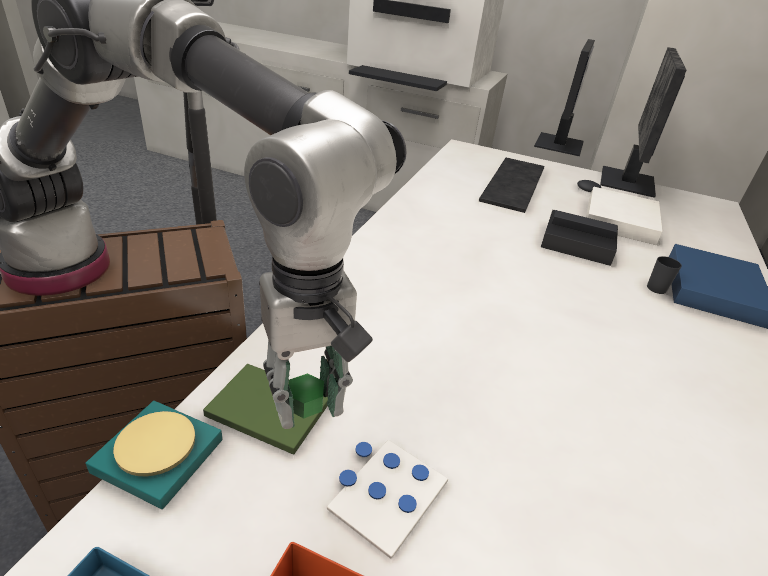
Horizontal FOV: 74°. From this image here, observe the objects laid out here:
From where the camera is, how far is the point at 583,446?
0.899 metres

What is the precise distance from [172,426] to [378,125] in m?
0.611

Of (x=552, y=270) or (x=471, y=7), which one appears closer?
(x=552, y=270)

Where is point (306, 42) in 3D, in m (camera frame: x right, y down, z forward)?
(-0.492, -1.558, 3.208)

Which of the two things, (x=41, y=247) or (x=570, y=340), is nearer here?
(x=41, y=247)

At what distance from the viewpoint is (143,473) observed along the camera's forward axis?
29.03 inches

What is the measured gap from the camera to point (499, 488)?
32.04 inches

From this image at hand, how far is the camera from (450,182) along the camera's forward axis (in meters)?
1.834

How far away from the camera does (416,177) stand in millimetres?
1843

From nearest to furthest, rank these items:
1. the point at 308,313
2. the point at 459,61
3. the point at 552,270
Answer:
1. the point at 308,313
2. the point at 552,270
3. the point at 459,61

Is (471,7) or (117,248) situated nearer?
(117,248)

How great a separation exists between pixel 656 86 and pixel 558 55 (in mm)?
1478

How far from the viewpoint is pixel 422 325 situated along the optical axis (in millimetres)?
1139

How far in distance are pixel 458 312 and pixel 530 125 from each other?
8.825 feet

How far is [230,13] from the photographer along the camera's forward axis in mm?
3896

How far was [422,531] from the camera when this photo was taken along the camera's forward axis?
2.437ft

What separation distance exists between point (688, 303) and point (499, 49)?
2.566 m

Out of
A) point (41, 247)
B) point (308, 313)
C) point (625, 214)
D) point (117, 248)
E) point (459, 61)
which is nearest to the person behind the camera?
point (308, 313)

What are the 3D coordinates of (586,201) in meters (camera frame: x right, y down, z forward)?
(0.724, -0.309, 1.806)

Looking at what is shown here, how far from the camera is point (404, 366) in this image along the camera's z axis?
40.36 inches

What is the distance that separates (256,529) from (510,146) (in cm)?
334.8

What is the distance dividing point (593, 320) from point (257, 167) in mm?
1045

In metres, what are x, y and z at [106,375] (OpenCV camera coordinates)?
(-0.564, 0.178, 1.028)
